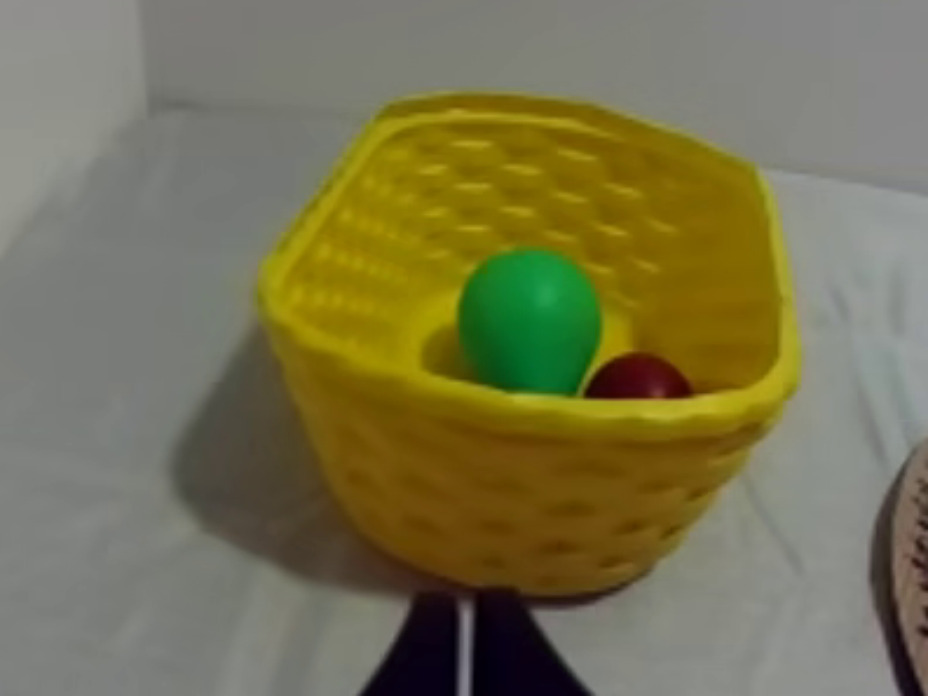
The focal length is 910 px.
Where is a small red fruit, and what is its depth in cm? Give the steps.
Location: (638, 376)
Edge pixels: (596, 374), (680, 374)
Span in pixels = 680 - 596 = 84 px
Actual span ≈ 3.4 cm
Depth = focal length * actual span / span in pixels = 910 * 3.4 / 84 = 36.8 cm
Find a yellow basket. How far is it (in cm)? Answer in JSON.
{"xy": [530, 493], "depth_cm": 27.4}
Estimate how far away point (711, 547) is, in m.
0.35
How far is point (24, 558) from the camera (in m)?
0.33
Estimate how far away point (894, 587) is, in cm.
31.8
